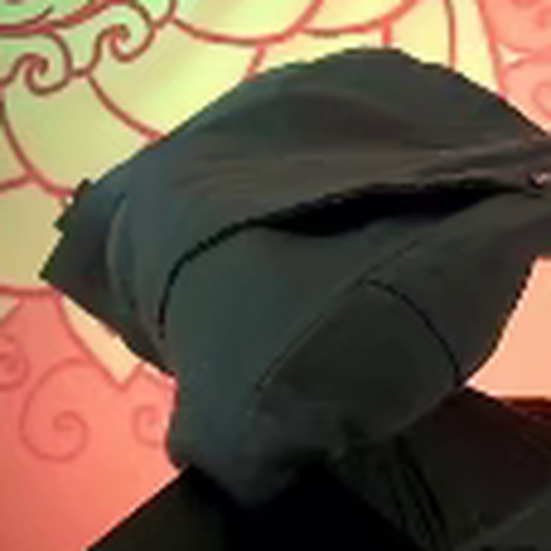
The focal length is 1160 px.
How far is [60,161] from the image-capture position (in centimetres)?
57.7

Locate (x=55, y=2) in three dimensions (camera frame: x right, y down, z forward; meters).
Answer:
(-0.109, -0.136, 0.578)

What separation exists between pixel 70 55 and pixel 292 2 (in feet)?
0.388

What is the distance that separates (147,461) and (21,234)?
0.132 m

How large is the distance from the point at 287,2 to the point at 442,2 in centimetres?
7.2

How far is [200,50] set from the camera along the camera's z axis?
1.805 feet

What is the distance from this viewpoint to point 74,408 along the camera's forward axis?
57.4 centimetres

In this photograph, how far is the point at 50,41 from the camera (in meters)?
0.579

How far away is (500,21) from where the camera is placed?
0.499 metres

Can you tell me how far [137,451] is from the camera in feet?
1.840

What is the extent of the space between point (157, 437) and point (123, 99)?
16.5 centimetres

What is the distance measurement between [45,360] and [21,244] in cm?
6.0

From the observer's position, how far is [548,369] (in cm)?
48.7

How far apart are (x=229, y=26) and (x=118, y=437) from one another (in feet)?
0.671

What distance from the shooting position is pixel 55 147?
57.8 cm

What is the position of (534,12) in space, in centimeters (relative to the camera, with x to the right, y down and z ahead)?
(10.9, -11.1, 49.4)

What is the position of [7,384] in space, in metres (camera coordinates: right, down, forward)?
(-0.136, 0.055, 0.587)

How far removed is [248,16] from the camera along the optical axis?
1.776ft
